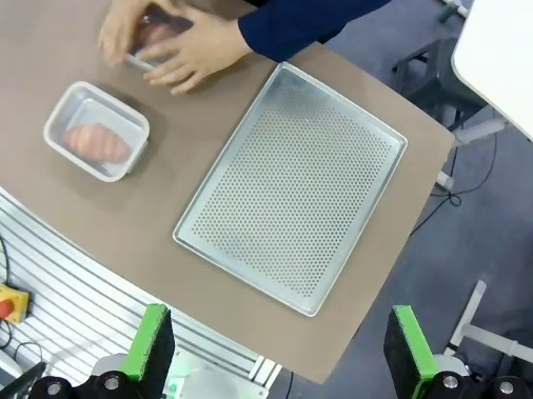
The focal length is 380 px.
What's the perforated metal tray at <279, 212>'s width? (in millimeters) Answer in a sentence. The width across the perforated metal tray at <279, 212> works out to 306 millimeters.
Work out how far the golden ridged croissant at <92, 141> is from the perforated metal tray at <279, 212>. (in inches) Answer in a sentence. As the crow flies, the golden ridged croissant at <92, 141> to the perforated metal tray at <279, 212> is 14.7 inches.
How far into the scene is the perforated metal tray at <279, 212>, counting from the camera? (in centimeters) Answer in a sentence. From the lens, the perforated metal tray at <279, 212> is about 71.1 centimeters away.
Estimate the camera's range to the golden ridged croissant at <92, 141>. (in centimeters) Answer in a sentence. The range from the camera to the golden ridged croissant at <92, 141> is 62.9 centimeters.
